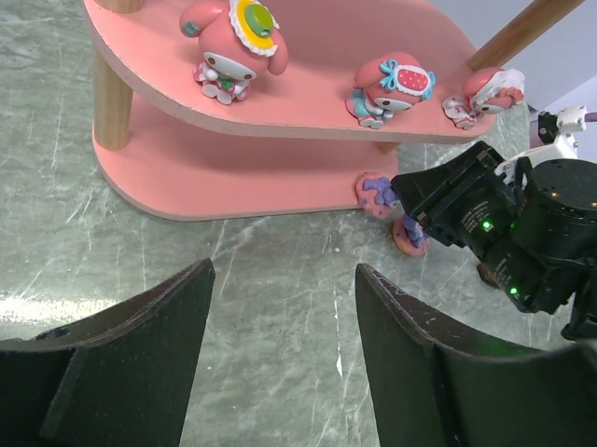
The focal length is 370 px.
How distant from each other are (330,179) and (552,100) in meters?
0.74

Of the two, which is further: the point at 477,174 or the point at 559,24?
the point at 559,24

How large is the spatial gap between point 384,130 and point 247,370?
0.27 meters

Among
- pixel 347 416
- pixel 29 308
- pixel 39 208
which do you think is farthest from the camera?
pixel 347 416

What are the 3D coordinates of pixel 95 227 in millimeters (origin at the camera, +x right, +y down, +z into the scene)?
(-196, 2, 352)

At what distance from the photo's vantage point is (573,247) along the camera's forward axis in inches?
9.71

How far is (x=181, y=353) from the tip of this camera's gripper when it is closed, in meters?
0.05

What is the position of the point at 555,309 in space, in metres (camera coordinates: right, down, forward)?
(0.207, 0.067, 0.290)

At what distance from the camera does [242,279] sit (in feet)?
1.31

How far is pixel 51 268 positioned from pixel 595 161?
99.5cm

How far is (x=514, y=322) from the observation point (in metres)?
0.57

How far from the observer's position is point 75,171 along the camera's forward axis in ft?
1.18

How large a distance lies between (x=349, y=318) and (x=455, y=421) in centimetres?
39.2

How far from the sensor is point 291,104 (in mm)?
254

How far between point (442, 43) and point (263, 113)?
0.25m

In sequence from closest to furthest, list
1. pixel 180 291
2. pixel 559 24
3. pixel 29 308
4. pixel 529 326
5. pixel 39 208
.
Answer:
pixel 180 291, pixel 29 308, pixel 39 208, pixel 529 326, pixel 559 24

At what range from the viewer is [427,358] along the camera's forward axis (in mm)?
66

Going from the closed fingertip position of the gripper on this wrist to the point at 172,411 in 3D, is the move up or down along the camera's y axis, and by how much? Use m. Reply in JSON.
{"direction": "down", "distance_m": 0.036}

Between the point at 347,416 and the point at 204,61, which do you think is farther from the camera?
the point at 347,416

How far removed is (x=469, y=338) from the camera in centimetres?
7.3

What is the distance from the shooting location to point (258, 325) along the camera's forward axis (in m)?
0.39

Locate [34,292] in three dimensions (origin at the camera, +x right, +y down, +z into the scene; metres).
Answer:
(-0.227, 0.058, 0.312)

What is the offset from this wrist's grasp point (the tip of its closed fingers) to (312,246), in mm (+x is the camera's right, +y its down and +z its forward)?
(26, 8, 307)

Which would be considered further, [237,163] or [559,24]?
[559,24]

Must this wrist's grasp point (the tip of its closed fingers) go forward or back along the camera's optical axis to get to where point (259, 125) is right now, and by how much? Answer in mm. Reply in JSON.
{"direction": "forward", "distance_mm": 88}

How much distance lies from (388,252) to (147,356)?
451mm

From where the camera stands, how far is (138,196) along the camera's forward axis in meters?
0.35
